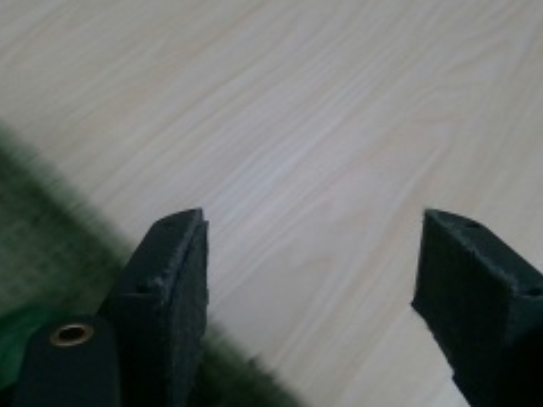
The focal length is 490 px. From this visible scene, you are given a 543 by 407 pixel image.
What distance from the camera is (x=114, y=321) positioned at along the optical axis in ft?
0.230

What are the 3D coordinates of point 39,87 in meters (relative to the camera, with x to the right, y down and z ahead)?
(-0.154, -0.077, 0.329)

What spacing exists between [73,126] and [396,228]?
211 mm

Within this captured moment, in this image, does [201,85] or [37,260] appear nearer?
[37,260]

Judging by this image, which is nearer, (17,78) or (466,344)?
(466,344)

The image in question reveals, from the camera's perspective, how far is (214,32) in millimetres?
366

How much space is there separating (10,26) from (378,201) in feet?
0.948

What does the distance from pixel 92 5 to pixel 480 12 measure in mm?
303

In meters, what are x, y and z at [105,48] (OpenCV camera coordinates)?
(-0.117, -0.109, 0.351)

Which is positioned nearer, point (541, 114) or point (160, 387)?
point (160, 387)

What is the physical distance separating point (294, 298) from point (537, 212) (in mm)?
163

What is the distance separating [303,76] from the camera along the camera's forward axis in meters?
0.349

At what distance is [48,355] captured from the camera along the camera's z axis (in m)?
0.063

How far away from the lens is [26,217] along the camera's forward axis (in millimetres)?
275

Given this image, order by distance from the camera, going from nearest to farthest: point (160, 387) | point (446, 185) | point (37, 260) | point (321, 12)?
point (160, 387), point (37, 260), point (446, 185), point (321, 12)

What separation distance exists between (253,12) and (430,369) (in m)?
0.281

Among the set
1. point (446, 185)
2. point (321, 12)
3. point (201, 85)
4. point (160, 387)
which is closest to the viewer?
point (160, 387)

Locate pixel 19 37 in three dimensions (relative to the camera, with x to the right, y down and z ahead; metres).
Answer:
(-0.180, -0.118, 0.352)

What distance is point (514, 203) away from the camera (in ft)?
1.003

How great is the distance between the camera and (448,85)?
354 mm

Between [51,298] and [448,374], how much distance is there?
20.8cm

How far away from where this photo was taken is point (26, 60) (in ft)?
1.118

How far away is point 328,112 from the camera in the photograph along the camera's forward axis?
0.333m
